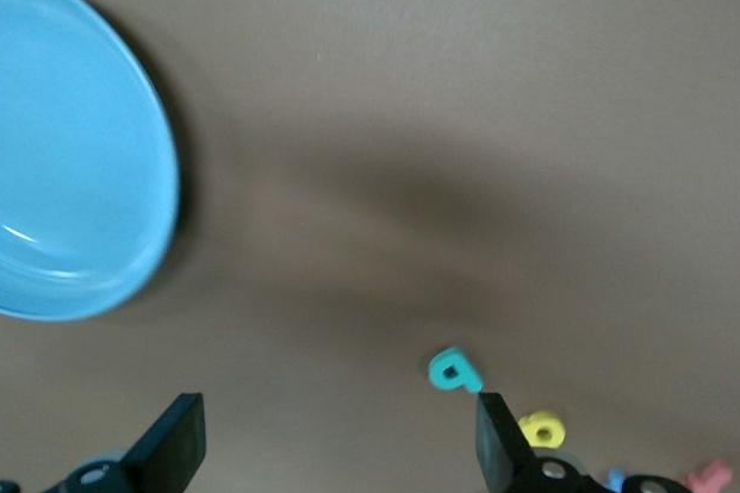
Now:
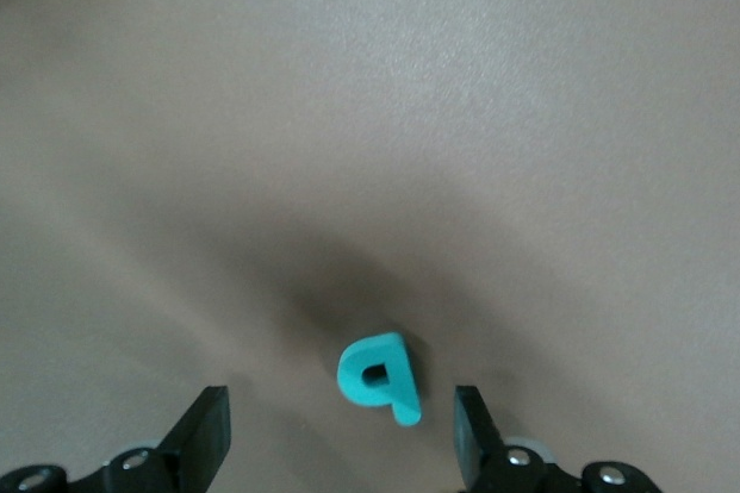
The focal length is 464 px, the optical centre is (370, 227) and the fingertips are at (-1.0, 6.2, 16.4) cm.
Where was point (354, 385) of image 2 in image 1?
[439, 379]
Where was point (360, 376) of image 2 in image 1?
[441, 374]
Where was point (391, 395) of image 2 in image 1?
[462, 380]
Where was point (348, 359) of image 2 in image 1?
[429, 365]
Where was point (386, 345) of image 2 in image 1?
[452, 355]
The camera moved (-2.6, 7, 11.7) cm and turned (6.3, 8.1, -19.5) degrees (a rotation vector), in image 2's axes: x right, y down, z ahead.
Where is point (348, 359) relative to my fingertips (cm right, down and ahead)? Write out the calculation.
In image 1: (429, 365)
Lens distortion: small
Without the rotation = (429, 365) rotated by (-6.3, -8.1, 19.5) degrees = (305, 423)
Parallax in y = 423 − 359 = 64 px
Pixels from centre = 423 − 227 = 196 px
Depth = (focal length × move down − pixels from centre × move ahead) ÷ parallax = (464 × 7 − 196 × 11.7) ÷ 64 = (3248 − 2293.2) ÷ 64 = 954.8 ÷ 64 = 14.9 cm
Right of the camera = (x − centre x) × depth ÷ focal length = (348 − 370) × 14.9 ÷ 464 = -0.7 cm
Down from the camera = (y − centre y) × depth ÷ focal length = (359 − 227) × 14.9 ÷ 464 = 4.2 cm
Offset = (right, down, depth) − fingertips = (-0.7, 4.2, 14.9) − (-1.0, 6.2, 16.4) = (0.3, -2.0, -1.5) cm
Is that point where the fingertips would close? no
